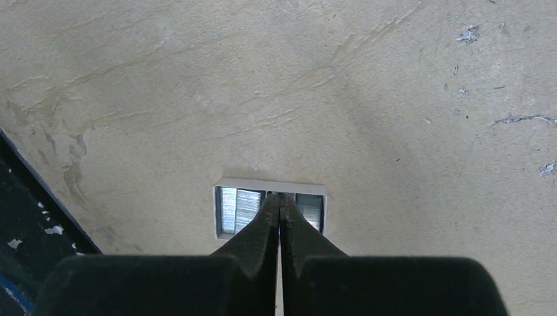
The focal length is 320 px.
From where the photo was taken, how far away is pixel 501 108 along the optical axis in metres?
0.136

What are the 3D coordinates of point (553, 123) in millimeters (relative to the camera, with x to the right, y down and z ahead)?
(120, -15, 134)

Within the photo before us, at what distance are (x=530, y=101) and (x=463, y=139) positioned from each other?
0.099 feet

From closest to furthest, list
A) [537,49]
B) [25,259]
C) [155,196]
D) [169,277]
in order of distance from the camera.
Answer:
[169,277] < [537,49] < [155,196] < [25,259]

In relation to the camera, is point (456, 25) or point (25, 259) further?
point (25, 259)

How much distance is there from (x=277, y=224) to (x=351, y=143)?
6.5 centimetres

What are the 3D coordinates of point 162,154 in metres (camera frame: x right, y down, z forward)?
(-0.061, -0.002, 0.167)

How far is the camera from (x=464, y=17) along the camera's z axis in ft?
0.424

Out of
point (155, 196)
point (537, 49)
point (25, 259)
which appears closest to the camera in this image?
point (537, 49)

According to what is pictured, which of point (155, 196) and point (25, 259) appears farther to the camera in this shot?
point (25, 259)

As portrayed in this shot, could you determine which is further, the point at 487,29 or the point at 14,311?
the point at 14,311

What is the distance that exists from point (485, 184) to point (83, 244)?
8.89 inches

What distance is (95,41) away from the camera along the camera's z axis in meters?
0.156

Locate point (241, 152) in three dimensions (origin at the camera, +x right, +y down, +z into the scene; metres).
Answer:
(-0.018, -0.003, 0.160)

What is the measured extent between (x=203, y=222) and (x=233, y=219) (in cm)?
1.8

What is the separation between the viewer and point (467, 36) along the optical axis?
13.1 cm

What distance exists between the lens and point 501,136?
13.9cm

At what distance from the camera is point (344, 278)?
0.032m

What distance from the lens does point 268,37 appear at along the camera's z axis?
143mm

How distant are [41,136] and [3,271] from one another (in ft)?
0.322

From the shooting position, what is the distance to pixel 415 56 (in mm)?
136

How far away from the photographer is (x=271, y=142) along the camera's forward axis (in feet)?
0.513

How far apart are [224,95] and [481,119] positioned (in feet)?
0.388
